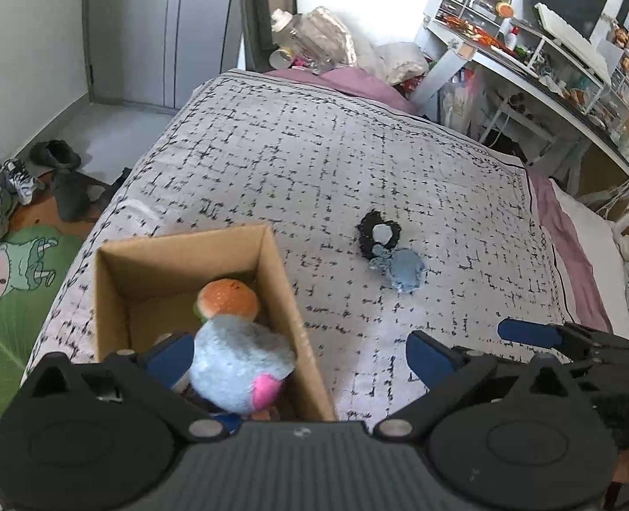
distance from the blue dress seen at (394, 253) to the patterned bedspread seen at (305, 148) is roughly twenty-four centimetres
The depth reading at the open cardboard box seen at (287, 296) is twenty-five centimetres.
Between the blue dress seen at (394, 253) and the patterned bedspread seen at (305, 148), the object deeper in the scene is the patterned bedspread.
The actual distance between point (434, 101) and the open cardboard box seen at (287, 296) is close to one hundred ten centimetres.
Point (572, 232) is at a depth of fifty-eight centimetres.
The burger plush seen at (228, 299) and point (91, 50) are one hundred fifty-five centimetres apart.
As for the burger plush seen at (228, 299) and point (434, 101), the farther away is point (434, 101).
